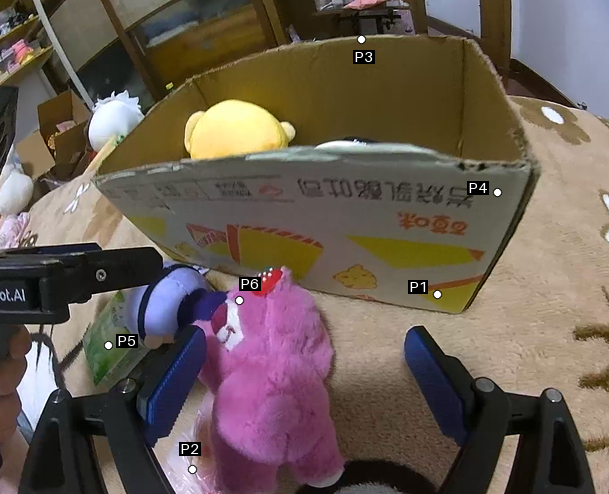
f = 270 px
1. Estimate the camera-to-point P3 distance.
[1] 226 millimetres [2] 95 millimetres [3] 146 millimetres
[3]
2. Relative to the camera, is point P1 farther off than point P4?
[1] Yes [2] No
[1]
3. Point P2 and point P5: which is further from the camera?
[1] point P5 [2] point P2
[1]
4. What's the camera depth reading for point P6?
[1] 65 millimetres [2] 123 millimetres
[2]
